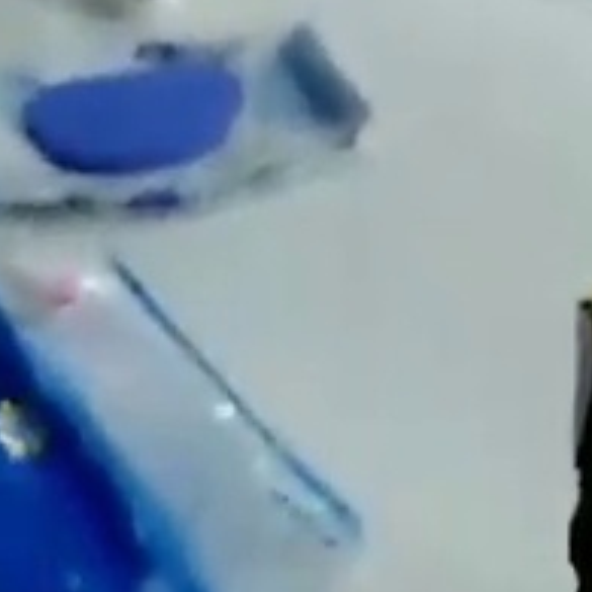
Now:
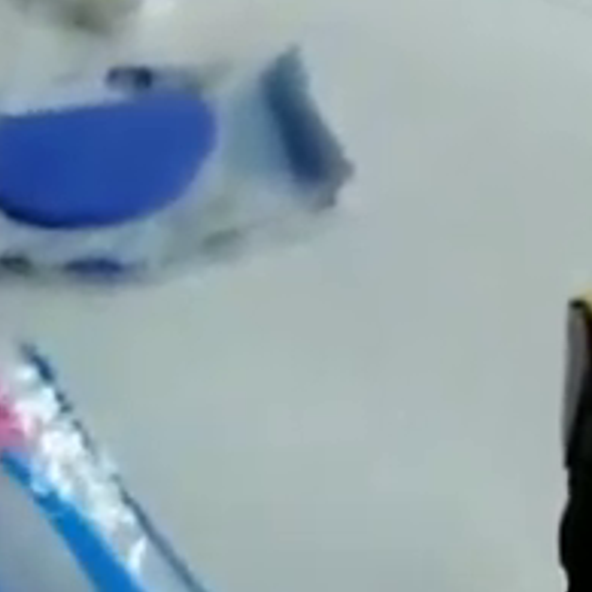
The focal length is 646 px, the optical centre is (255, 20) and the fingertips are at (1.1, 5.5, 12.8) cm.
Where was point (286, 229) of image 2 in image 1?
[319, 165]
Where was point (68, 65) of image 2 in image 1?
[94, 43]
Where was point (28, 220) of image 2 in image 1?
[80, 169]
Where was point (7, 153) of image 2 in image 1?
[52, 114]
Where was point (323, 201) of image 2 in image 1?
[347, 141]
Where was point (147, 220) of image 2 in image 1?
[190, 165]
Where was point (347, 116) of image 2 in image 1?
[360, 72]
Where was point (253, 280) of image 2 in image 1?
[291, 215]
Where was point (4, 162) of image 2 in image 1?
[50, 121]
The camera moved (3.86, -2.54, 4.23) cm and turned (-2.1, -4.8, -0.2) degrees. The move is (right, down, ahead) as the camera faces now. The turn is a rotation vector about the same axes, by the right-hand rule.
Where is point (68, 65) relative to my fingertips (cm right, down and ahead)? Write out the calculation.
Match in image 1: (94, 43)
Lens distortion: small
With the camera's turn undone = (94, 43) rotated by (2.1, 4.8, 0.2) degrees = (150, 19)
Disparity in x = 150 - 68 = 82 px
Pixels from centre = 150 - 255 = -105 px
Depth = (focal length × move right - pixels from centre × move ahead) / disparity = (646 × 3.86 - (-105) × 4.23) / 82 = (2493.56 - (-444.15)) / 82 = 2937.71 / 82 = 35.8 cm
Right of the camera ≈ -10.7 cm
Down from the camera ≈ 2.6 cm
From the fingertips = (right, down, depth) - fingertips = (-10.7, 2.6, 35.8) - (1.1, 5.5, 12.8) = (-11.8, -2.9, 23.0) cm
If I closed now, would that point be between the fingertips? no
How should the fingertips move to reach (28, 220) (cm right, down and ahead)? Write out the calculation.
Match in image 1: (80, 169)
Lens distortion: too large to triangulate
Depth by eye ≈ 24.2 cm
Right of the camera ≈ -9.2 cm
Down from the camera ≈ 8.1 cm
From the fingertips = (right, down, depth) - fingertips = (-9.2, 8.1, 24.2) - (1.1, 5.5, 12.8) = (-10.3, 2.6, 11.4) cm
If I closed now, would that point be between the fingertips? no
